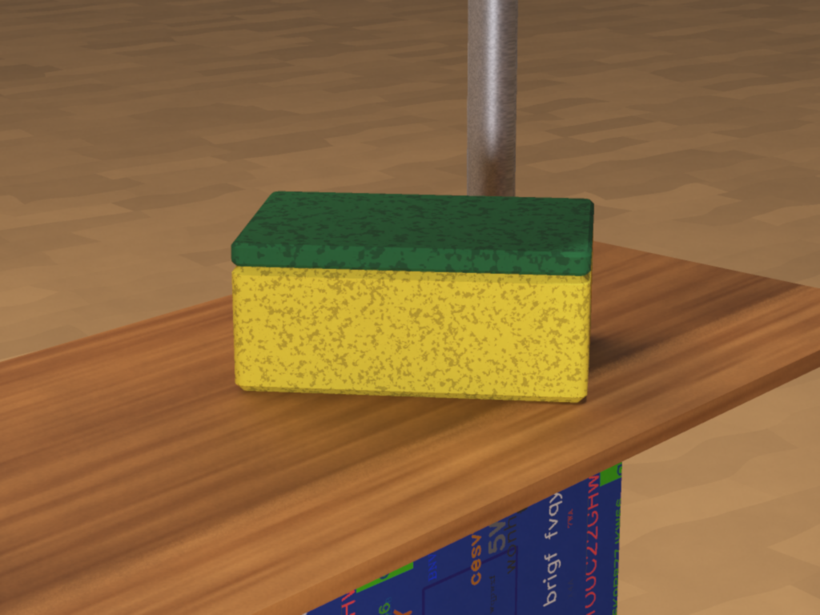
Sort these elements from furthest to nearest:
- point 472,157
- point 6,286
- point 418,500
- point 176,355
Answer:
point 6,286 → point 472,157 → point 176,355 → point 418,500

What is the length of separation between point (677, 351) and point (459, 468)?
10.4 cm

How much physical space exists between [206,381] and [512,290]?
0.085 meters

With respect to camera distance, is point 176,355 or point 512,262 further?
point 176,355

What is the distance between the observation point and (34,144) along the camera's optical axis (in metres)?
1.950

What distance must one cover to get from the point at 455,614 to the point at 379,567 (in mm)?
110

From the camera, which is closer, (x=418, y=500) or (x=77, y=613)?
(x=77, y=613)

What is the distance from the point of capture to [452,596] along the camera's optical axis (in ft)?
1.561

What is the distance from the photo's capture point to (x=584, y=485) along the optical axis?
0.508 metres

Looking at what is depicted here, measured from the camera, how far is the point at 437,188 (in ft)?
5.749

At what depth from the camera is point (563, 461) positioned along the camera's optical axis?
1.381ft

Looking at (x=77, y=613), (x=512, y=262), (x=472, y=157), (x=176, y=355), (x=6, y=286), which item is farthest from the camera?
(x=6, y=286)

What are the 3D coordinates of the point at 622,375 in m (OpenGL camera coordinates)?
(0.056, -0.018, -0.479)

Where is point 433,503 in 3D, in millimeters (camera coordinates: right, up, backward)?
(5, -43, -398)

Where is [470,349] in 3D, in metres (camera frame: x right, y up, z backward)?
(0.015, -0.010, -0.456)

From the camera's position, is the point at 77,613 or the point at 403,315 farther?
the point at 403,315

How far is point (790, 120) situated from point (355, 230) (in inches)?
65.83

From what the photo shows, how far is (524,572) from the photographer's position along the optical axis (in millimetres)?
496

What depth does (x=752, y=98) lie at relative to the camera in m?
2.195

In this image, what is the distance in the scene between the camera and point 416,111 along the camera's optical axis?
2.122 meters

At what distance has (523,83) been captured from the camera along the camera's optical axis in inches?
90.43

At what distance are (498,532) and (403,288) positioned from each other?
0.075 metres
